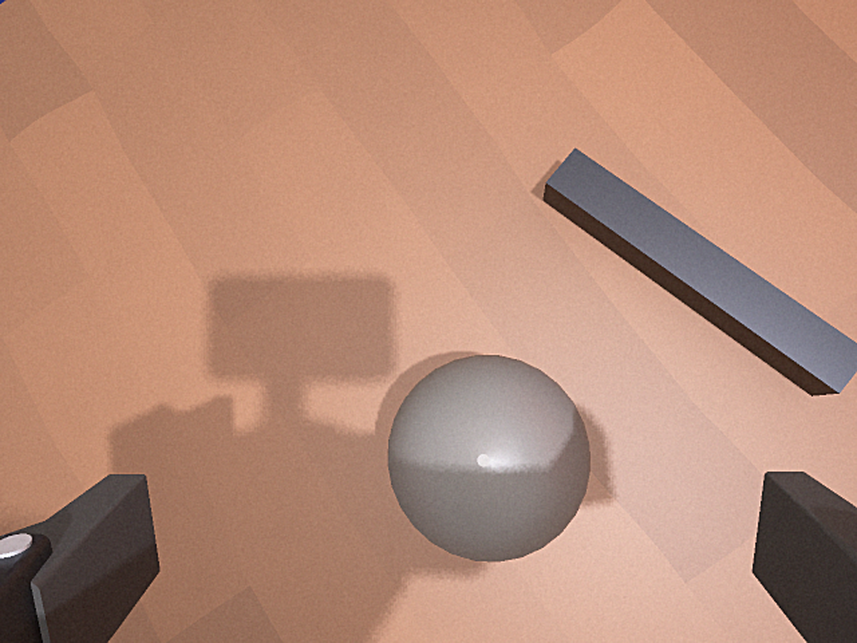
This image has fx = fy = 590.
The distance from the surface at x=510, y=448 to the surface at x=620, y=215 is 10.5 cm.
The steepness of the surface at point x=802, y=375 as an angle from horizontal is 89 degrees.
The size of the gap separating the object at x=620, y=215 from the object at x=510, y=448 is 6.0 cm.
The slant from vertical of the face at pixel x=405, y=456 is 42 degrees.
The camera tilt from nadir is 12 degrees.
